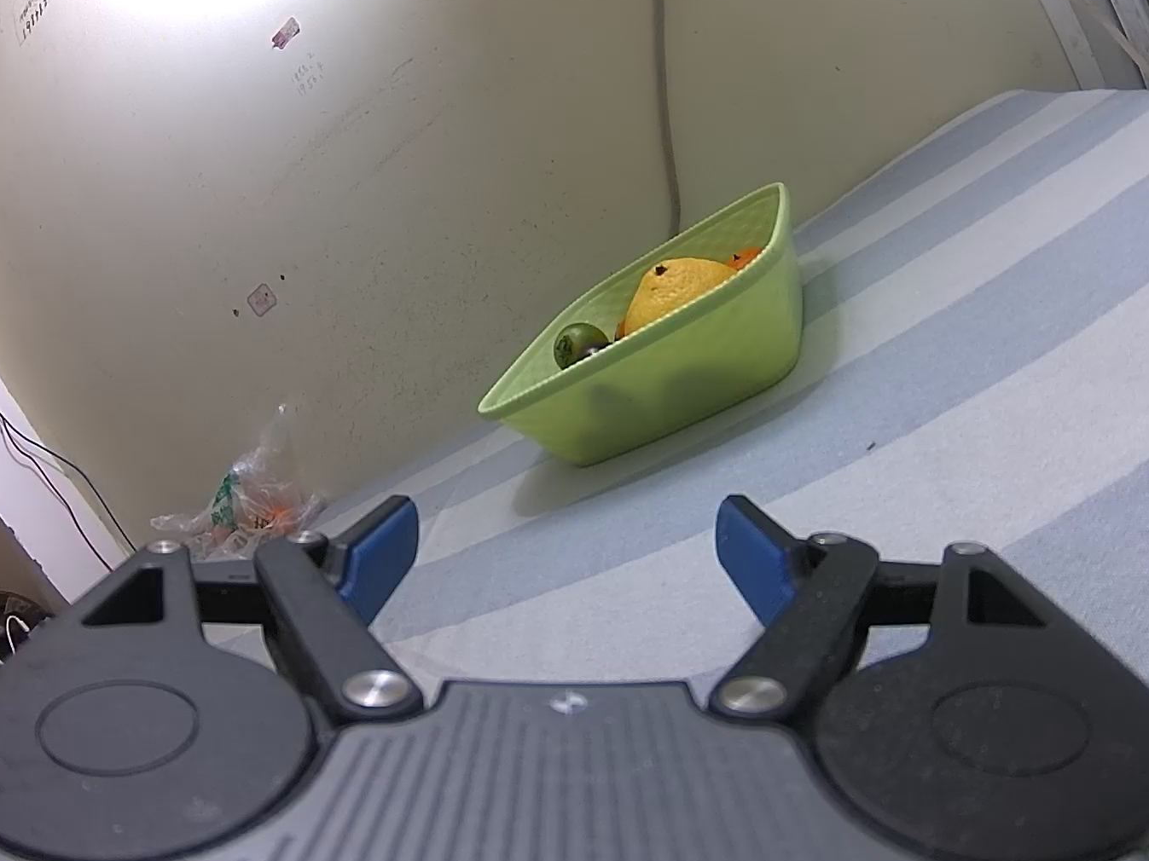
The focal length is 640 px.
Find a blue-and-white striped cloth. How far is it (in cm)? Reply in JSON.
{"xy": [1031, 366], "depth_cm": 15.8}
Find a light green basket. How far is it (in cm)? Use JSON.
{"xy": [733, 343], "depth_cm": 25.2}
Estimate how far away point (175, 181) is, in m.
0.55
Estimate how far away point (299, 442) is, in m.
0.64
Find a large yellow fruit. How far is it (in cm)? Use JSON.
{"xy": [676, 280], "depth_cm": 27.3}
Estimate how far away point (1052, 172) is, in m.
0.24
